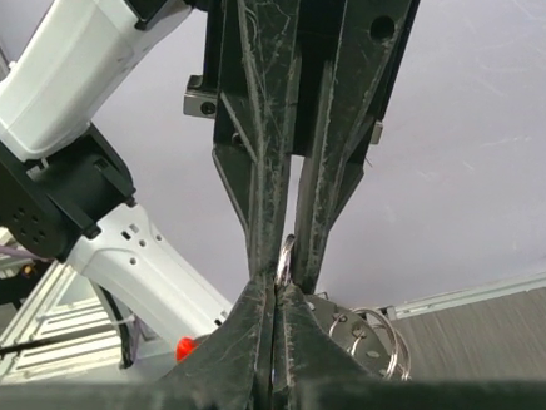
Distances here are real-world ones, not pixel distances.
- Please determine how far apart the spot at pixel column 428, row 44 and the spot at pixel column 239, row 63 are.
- about 513 mm
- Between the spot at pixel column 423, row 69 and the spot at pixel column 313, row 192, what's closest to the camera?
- the spot at pixel column 313, row 192
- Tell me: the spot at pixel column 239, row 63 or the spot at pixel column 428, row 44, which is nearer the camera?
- the spot at pixel column 239, row 63
